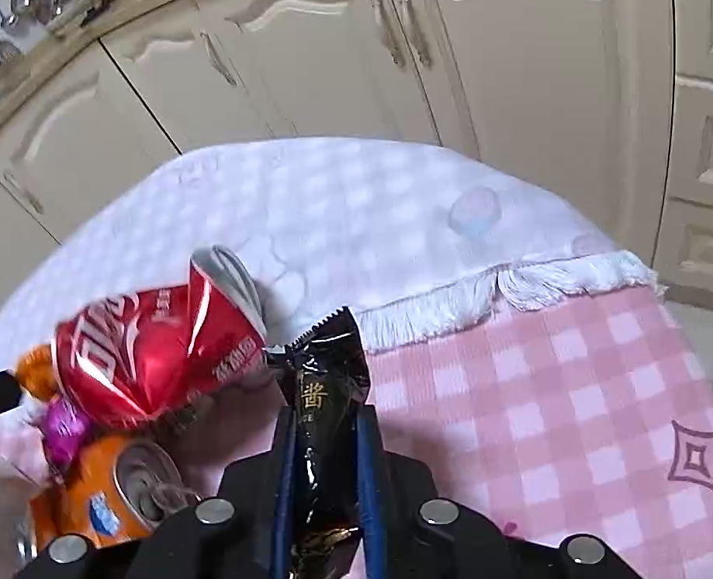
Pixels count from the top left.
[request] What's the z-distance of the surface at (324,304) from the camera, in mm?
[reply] 223
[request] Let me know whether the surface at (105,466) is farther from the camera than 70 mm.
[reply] Yes
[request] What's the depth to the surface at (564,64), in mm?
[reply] 581
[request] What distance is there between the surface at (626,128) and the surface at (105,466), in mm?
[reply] 741
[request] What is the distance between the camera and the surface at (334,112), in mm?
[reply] 886
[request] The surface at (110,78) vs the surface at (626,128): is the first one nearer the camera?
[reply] No
